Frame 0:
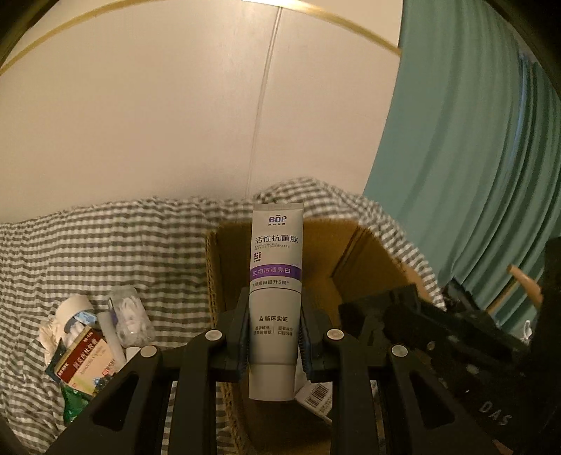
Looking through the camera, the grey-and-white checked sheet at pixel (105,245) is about 30cm away.
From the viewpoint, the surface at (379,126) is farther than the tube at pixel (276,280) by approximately 30cm.
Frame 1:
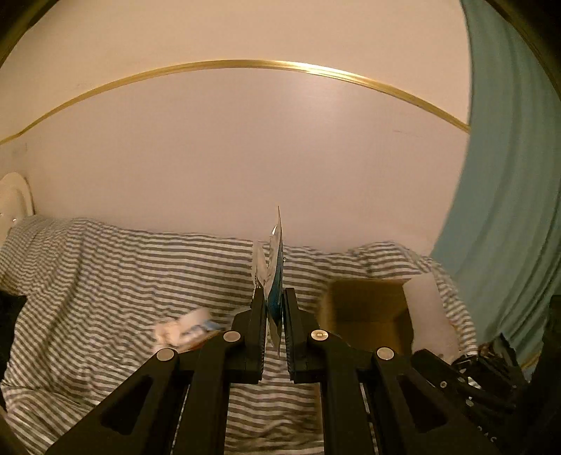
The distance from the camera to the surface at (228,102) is 40cm.
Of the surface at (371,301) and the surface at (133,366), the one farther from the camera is the surface at (371,301).
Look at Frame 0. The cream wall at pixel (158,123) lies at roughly 32cm from the camera.
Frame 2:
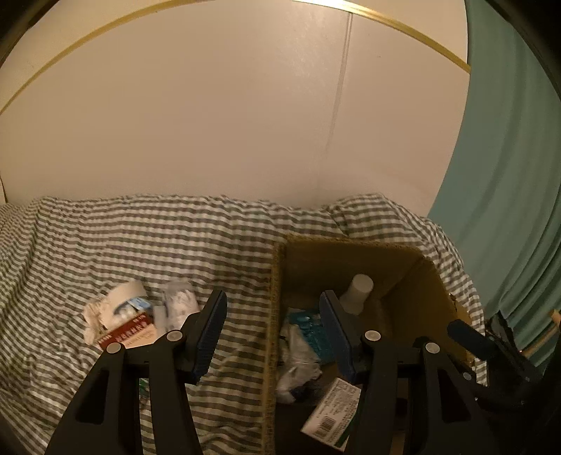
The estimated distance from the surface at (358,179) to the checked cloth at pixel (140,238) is 47cm.
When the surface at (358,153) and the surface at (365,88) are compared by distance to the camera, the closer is the surface at (365,88).
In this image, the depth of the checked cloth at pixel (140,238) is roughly 37cm.
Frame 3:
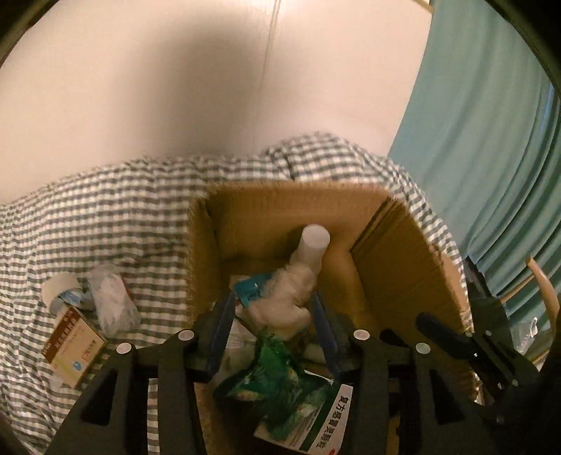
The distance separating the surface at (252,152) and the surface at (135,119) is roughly 25cm.
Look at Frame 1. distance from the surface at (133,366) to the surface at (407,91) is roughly 84cm
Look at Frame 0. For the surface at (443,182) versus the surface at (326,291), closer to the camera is the surface at (326,291).
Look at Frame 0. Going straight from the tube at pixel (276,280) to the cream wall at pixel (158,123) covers 39cm.
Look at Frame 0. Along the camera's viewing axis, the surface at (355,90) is 35cm out.
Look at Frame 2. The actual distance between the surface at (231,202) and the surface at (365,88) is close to 35cm.
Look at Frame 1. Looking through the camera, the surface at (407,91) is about 35cm away.
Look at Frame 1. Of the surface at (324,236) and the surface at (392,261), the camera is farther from the surface at (324,236).
